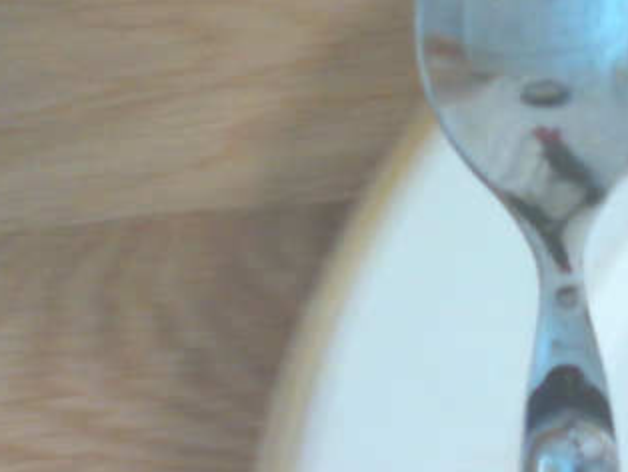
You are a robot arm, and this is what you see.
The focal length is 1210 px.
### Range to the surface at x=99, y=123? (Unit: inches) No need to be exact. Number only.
10

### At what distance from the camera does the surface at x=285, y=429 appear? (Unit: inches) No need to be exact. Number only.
9

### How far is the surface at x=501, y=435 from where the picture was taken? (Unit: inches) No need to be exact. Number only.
9

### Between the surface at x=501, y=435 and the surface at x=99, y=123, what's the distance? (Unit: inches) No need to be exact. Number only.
4

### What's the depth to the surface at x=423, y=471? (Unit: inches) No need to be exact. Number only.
9

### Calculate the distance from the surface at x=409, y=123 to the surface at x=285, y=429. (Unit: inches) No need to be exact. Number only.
3

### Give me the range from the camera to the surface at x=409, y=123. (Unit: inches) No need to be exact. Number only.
10

